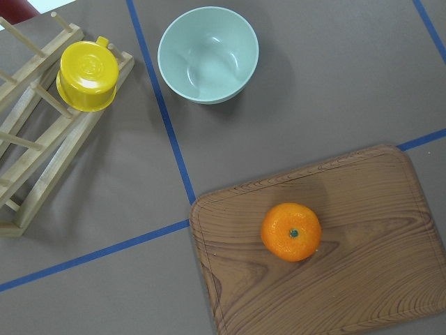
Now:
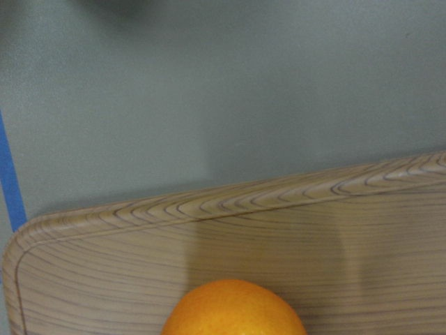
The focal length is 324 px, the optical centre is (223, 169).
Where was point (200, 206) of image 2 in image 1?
[268, 181]
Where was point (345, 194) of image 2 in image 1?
[323, 169]
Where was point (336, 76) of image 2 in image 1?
[314, 126]
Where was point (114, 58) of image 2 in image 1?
[226, 130]
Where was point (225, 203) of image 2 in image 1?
[277, 179]
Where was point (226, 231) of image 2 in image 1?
[279, 189]
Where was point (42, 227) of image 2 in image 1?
[207, 197]
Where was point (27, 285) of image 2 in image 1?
[202, 221]
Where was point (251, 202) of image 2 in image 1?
[288, 177]
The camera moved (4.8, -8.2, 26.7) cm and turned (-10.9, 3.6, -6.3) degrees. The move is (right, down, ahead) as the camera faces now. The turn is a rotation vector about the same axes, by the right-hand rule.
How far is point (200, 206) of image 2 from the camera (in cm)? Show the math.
Match in image 1: (268, 181)
Lens distortion: small
With the camera's turn undone = (268, 181) rotated by (10.9, -3.6, 6.3) degrees = (250, 123)
Disparity in y = 123 − 206 = -83 px
Pixels from centre = 123 − 169 = -46 px
Depth = (focal length × move down − pixels from centre × move ahead) ÷ disparity = (324 × (-8.2) − (-46) × 26.7) ÷ (-83) = (-2656.8 − (-1228.2)) ÷ (-83) = -1428.6 ÷ (-83) = 17.2 cm
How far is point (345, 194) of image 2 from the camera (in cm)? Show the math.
Match in image 1: (323, 169)
Lens distortion: small
With the camera's turn undone = (323, 169) rotated by (10.9, -3.6, 6.3) degrees = (305, 117)
Disparity in y = 117 − 194 = -77 px
Pixels from centre = 117 − 169 = -52 px
Depth = (focal length × move down − pixels from centre × move ahead) ÷ disparity = (324 × (-8.2) − (-52) × 26.7) ÷ (-77) = (-2656.8 − (-1388.4)) ÷ (-77) = -1268.4 ÷ (-77) = 16.5 cm
